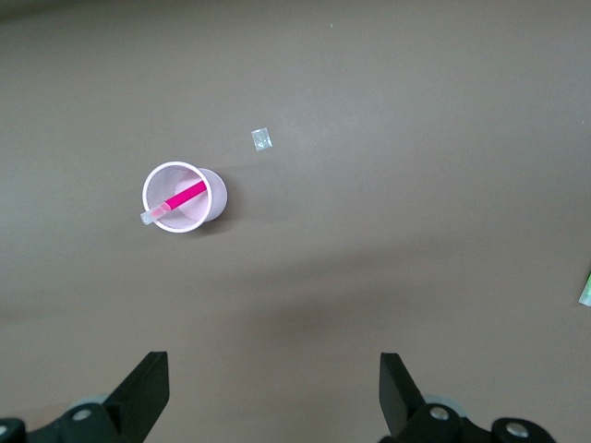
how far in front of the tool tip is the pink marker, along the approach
~29 cm
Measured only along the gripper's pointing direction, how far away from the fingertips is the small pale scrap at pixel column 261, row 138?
~38 cm
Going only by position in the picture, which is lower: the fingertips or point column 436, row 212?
the fingertips
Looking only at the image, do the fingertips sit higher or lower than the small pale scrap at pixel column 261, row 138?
lower
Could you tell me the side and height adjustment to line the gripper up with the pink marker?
left: 17 cm; up: 5 cm
